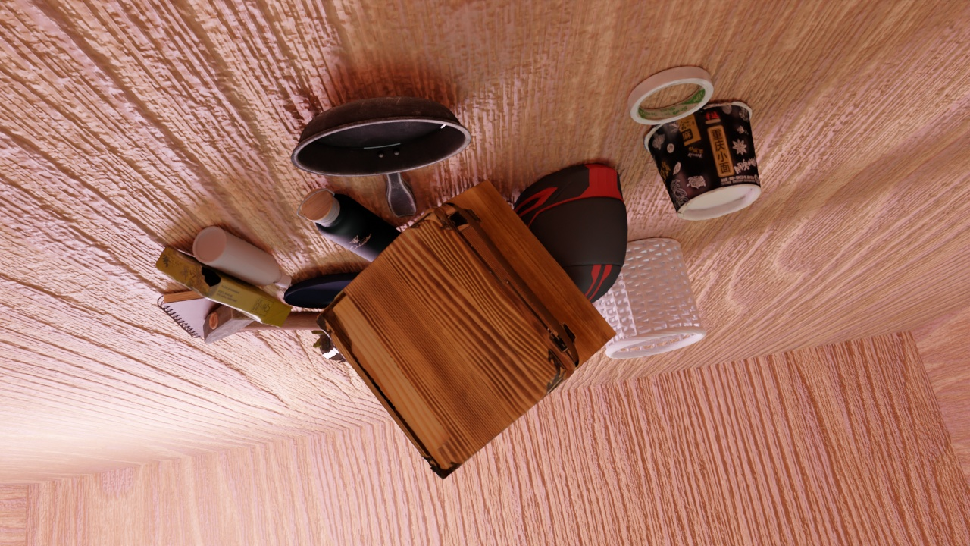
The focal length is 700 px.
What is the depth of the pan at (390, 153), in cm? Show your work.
Edge pixels: (292, 152), (415, 212)
Real size across the view ≈ 16.1 cm
Size in the image = √((415 - 292)² + (212 - 152)²) = 137 px
Depth = focal length · real size / size in the image = 700 · 16.1 / 137 = 82.3 cm
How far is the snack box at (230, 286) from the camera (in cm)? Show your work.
Edge pixels: (158, 258), (286, 318)
Real size across the view ≈ 20.8 cm
Size in the image = √((286 - 158)² + (318 - 258)²) = 141 px
Depth = focal length · real size / size in the image = 700 · 20.8 / 141 = 103.3 cm
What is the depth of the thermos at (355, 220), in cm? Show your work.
Edge pixels: (306, 195), (384, 249)
Real size across the view ≈ 12.8 cm
Size in the image = √((384 - 306)² + (249 - 195)²) = 95 px
Depth = focal length · real size / size in the image = 700 · 12.8 / 95 = 94.3 cm
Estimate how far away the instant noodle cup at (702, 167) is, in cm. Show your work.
Edge pixels: (650, 155), (752, 112)
Real size across the view ≈ 14.1 cm
Size in the image = √((752 - 650)² + (155 - 112)²) = 111 px
Depth = focal length · real size / size in the image = 700 · 14.1 / 111 = 88.9 cm
